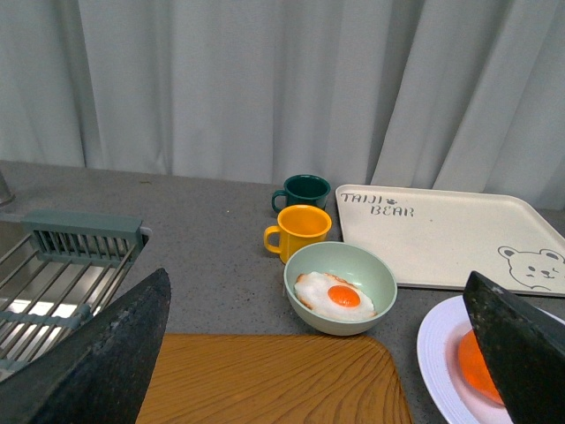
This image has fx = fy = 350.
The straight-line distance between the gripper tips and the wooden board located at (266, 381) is 29.6 cm.
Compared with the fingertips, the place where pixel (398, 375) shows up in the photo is lower.
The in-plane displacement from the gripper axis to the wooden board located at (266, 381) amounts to 2.6 cm left and 25.5 cm down.
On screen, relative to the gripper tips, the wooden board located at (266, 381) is lower.
